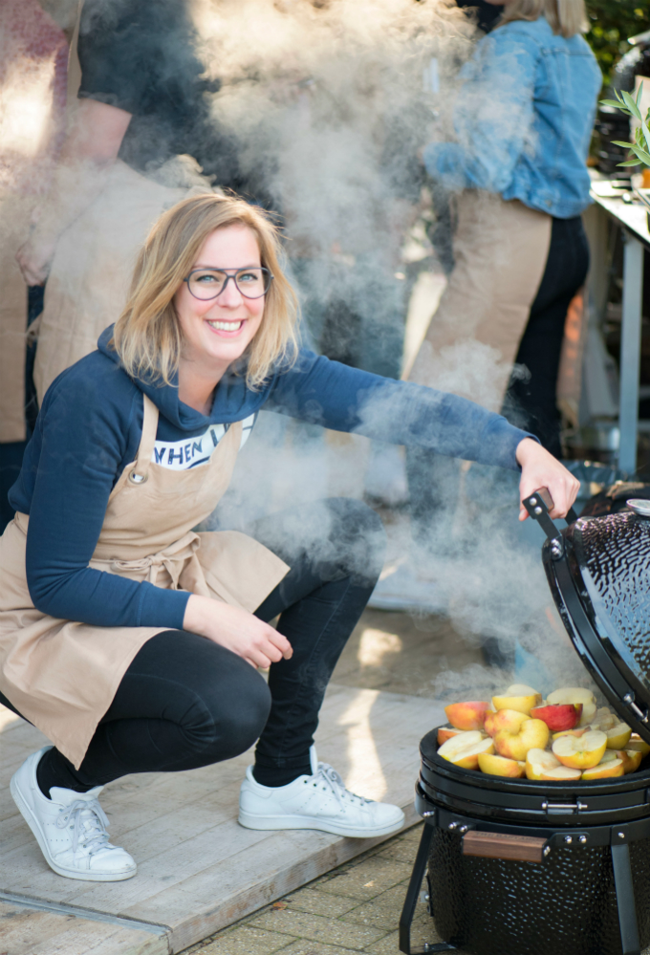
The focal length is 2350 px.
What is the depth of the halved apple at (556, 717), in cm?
343.9
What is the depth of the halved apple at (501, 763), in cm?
335.5
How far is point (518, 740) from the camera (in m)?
3.391
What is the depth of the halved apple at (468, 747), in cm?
342.3
